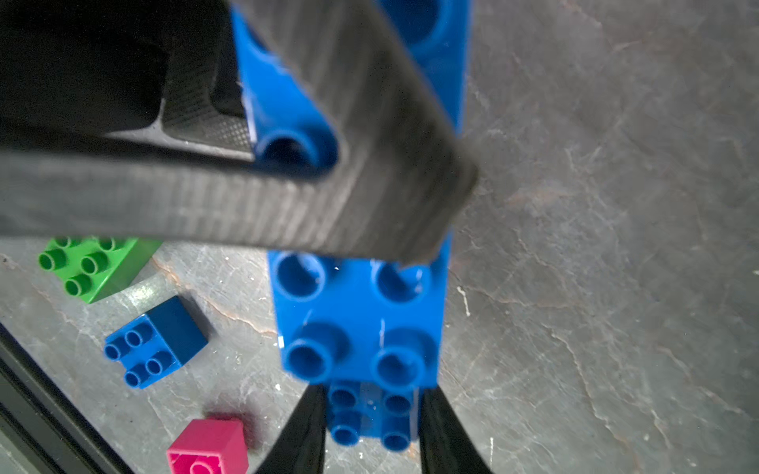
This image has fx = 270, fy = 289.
[request] Would cropping away the left half of this picture keep the blue brick at 162,339 in view?
[reply] no
[request] Is the blue brick at 162,339 farther from the right or left edge of the photo?
[reply] right
[request] Going by the picture, should the pink end brick at 209,450 be shifted left or right to make it less off-centre?
[reply] right
